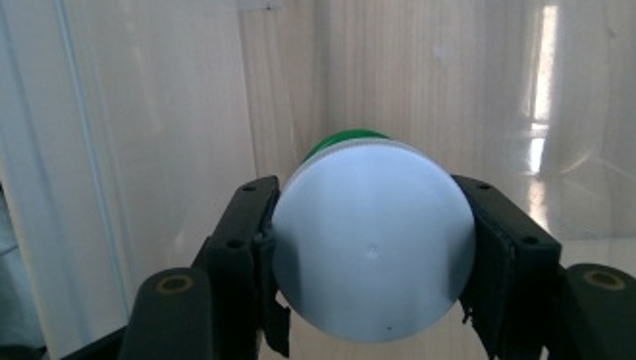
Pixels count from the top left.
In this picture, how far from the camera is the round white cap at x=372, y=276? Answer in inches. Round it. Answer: 3 in
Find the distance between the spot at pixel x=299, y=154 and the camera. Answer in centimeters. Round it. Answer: 15 cm
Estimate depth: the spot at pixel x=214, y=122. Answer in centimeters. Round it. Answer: 15 cm
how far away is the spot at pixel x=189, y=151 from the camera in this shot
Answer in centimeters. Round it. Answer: 16 cm
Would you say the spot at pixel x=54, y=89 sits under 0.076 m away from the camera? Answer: no
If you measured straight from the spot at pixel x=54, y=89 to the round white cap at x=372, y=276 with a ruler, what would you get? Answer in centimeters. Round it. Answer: 14 cm
